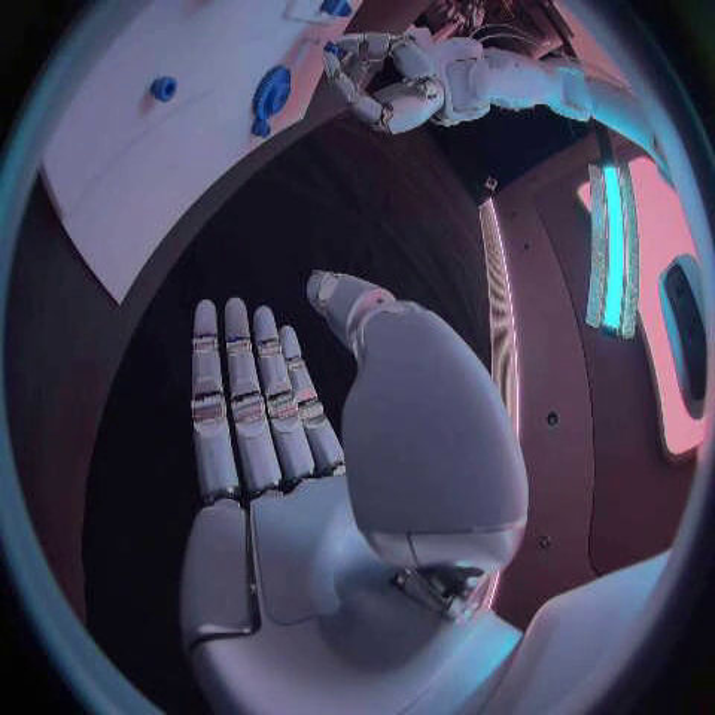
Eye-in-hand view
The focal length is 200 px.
point <484, 213> depth: 2.34 m
Euclidean point <529, 350>–point <484, 213>: 1.93 m
deeper object, point <526, 346> vs point <516, 261>: Point <516, 261>
point <529, 350> distance from lens: 1.46 m
point <526, 346> distance from point <243, 152>: 2.24 m
true distance point <516, 261> to point <526, 404>: 1.36 m
nearer of point <526, 404> and point <243, 152>: Point <243, 152>
